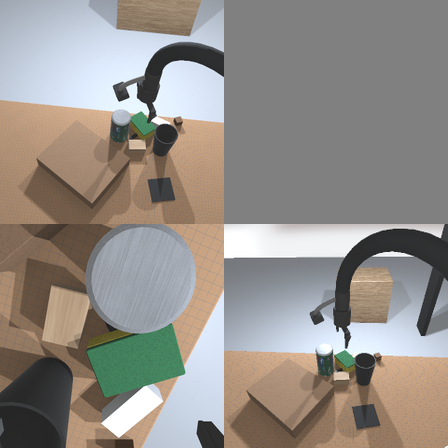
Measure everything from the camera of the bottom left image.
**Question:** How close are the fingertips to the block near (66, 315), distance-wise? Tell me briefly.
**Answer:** 15.1 cm in a straight line.

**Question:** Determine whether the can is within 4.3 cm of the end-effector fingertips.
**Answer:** No.

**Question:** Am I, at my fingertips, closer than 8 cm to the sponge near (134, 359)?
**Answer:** No.

